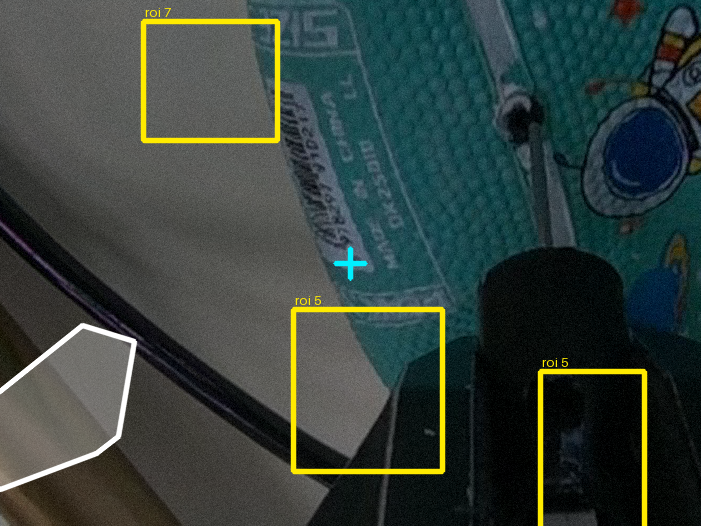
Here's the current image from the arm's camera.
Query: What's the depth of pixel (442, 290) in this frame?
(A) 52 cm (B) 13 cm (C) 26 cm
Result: B
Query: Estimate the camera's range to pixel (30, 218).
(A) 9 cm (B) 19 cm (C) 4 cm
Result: B
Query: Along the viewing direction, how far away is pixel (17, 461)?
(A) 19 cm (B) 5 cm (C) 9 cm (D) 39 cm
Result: A
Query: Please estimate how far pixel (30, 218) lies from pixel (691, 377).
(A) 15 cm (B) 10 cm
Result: A
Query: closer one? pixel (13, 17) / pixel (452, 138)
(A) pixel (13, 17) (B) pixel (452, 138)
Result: B
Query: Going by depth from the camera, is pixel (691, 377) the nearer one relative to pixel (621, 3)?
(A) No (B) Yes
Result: B
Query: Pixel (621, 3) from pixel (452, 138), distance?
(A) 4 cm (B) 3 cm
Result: B
